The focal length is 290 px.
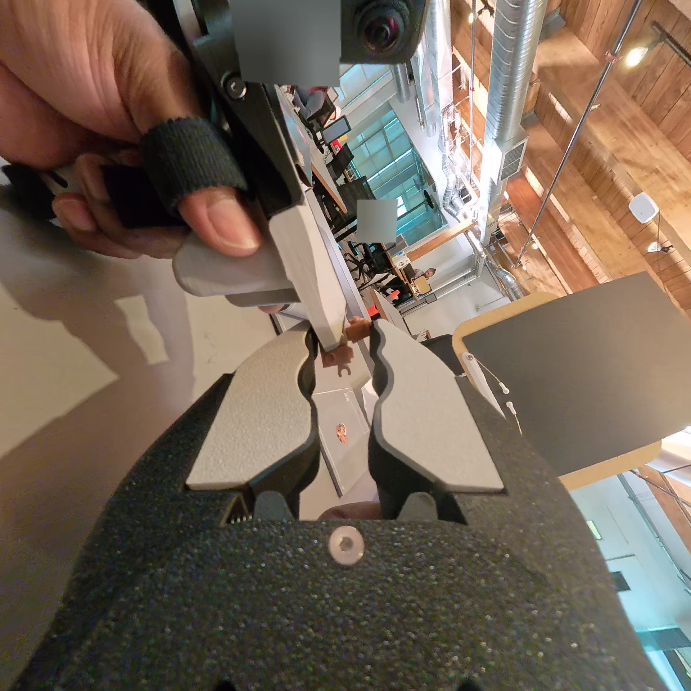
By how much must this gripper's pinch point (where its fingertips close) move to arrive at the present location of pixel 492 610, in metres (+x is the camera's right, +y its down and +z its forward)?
(0.022, 0.049, -0.101)

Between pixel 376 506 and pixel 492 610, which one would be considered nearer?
pixel 492 610

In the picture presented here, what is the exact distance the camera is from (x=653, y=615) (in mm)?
4850

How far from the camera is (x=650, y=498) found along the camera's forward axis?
4781mm

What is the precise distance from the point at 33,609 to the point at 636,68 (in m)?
4.45

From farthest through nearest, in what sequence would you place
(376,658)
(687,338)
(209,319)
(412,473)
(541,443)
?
(687,338), (541,443), (209,319), (412,473), (376,658)

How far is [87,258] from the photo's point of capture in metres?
0.15

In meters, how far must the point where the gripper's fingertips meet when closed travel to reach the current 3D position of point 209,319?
0.12

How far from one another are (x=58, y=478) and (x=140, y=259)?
0.430 feet

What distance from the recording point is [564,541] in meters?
0.05

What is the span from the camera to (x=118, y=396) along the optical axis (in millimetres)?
136

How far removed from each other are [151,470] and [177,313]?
0.15 meters

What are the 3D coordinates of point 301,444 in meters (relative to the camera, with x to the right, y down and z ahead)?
(-0.011, 0.024, 0.071)

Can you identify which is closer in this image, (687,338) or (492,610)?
(492,610)

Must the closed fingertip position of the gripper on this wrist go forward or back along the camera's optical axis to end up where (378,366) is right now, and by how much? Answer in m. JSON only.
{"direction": "back", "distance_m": 0.042}

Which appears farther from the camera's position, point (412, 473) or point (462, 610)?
point (412, 473)

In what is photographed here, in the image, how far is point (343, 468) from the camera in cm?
28.0

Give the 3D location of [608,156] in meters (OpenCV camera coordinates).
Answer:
(2.545, -1.832, 2.802)

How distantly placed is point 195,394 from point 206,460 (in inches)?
4.75

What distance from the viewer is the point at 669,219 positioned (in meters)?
2.55

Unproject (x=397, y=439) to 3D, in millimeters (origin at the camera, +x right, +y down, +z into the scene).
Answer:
(13, 24, 73)

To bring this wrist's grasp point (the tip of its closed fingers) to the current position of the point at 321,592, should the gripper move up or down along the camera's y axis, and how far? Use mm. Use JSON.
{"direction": "down", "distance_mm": 47}

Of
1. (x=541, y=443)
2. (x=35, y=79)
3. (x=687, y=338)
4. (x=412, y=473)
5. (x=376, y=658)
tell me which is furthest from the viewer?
(x=687, y=338)

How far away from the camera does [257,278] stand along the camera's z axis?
0.368 feet

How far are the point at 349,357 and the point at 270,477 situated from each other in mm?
70

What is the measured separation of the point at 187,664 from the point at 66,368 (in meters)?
0.13

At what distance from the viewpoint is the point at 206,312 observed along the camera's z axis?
21.4 cm
